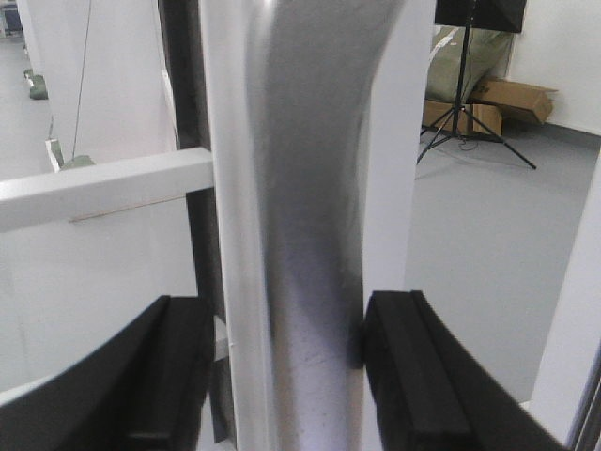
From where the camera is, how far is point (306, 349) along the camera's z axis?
0.108 m

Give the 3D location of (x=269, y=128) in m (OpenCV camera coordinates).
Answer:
(-0.004, -0.015, 0.093)

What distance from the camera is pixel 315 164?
0.098 m

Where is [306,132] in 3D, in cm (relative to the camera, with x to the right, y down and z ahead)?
(0.3, -1.5, 9.5)

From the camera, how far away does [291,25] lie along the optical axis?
85 mm

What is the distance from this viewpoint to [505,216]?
2256 mm

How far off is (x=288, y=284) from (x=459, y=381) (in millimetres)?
40

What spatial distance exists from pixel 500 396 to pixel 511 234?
88.13 inches

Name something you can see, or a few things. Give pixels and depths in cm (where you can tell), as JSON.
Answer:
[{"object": "tripod", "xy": [457, 105]}, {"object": "cardboard box", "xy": [512, 99]}, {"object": "handle", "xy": [310, 236], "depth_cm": 10.3}]

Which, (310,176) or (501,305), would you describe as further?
(501,305)

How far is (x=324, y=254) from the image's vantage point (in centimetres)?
10.5

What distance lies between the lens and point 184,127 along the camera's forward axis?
0.235 m

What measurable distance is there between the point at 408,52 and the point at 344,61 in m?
0.144

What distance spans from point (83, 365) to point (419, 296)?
0.069 m

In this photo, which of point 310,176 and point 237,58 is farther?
point 237,58

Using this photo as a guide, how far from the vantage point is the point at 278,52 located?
0.286 ft

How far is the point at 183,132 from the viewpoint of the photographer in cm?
23.6

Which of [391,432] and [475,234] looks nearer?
[391,432]
